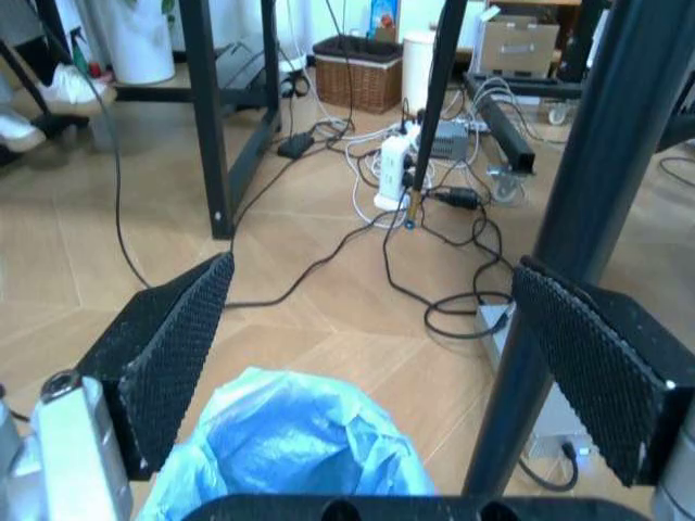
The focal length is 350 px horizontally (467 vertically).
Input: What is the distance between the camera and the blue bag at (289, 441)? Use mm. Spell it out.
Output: Three hundred forty-nine millimetres
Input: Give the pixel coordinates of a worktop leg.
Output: (575, 228)
